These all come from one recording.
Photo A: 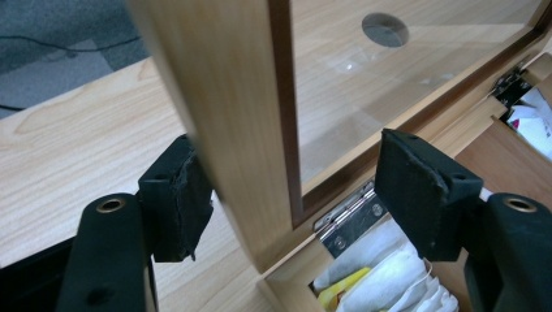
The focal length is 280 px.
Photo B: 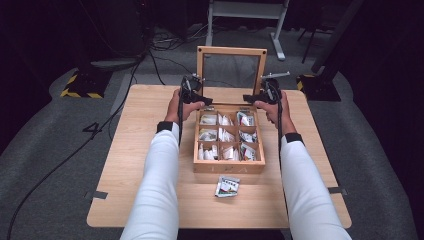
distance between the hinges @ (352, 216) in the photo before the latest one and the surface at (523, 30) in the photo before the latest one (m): 0.157
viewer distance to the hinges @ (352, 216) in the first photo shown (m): 0.123
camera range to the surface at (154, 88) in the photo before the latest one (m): 0.228
